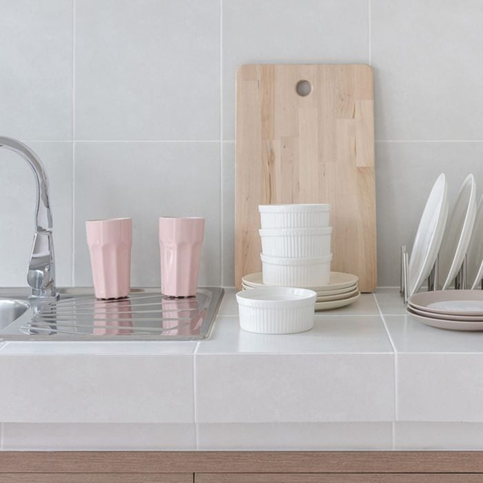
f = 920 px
(1) To pick up the pink drinking glass at (180, 254), how wide is it across? Tell me briefly.
Solution: My estimate is 7 cm.
(2) the ribbed pink tumbler at (110, 256) how wide
Tell me briefly.
Solution: Close to 8 cm.
(3) I wonder which is bigger, the white plate at (428, 235) or the ribbed pink tumbler at (110, 256). Tell me briefly.
Solution: It'd be the white plate.
(4) From the image, estimate how long the beige plate at (332, 283) really is. Tell me briefly.
Solution: 22 cm.
(5) The ribbed ceramic bowl at (277, 310) is how far from the camera? Tell me briefly.
Solution: It's roughly 149 cm from the lens.
